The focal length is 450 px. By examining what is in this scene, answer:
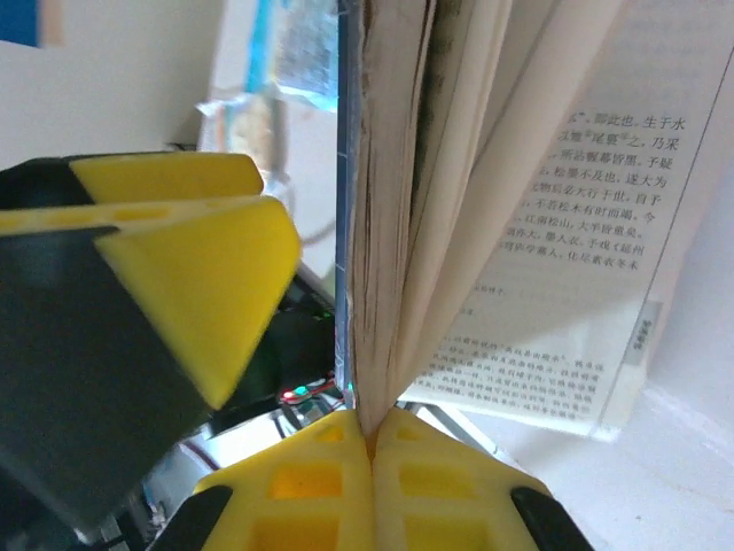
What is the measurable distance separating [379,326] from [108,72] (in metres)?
0.49

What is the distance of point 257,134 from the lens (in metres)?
0.40

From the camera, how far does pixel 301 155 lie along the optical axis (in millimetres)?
377

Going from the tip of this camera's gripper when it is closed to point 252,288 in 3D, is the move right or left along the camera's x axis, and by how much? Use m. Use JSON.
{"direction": "left", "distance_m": 0.022}

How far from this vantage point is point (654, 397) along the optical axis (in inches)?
8.87

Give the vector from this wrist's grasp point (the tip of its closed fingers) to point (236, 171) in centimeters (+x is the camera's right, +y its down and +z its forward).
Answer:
(-4.9, -7.2, 7.2)

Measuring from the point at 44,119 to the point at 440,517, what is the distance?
523mm

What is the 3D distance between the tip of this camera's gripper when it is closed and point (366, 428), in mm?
13

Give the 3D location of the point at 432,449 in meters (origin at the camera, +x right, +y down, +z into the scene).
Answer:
(0.011, 0.029, 0.075)

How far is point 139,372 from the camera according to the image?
0.07 metres

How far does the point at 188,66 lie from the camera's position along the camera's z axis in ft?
1.61

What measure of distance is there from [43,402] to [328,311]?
30.6 cm

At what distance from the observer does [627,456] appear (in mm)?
237

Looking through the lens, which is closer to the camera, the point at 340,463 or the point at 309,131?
the point at 340,463

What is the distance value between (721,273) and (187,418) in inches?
9.00

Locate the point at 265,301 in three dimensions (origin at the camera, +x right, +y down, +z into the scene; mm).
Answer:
(-19, 5, 86)

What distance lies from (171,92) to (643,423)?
527mm

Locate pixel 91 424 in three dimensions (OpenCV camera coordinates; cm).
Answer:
(-4.3, 2.3, 7.0)

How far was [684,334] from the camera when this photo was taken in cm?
21.3

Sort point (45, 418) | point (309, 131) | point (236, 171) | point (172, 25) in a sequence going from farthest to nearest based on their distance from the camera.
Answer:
1. point (172, 25)
2. point (309, 131)
3. point (236, 171)
4. point (45, 418)

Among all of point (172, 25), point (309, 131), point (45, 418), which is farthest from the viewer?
point (172, 25)

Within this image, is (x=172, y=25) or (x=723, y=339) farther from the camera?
(x=172, y=25)

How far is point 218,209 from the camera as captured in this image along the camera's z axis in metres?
0.08

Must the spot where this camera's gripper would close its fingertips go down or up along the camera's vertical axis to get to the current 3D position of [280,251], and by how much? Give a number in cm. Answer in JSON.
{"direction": "up", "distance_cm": 3.8}

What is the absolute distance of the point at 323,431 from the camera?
0.08 metres

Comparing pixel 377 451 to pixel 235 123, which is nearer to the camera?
pixel 377 451

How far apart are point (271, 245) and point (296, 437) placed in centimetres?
3.6
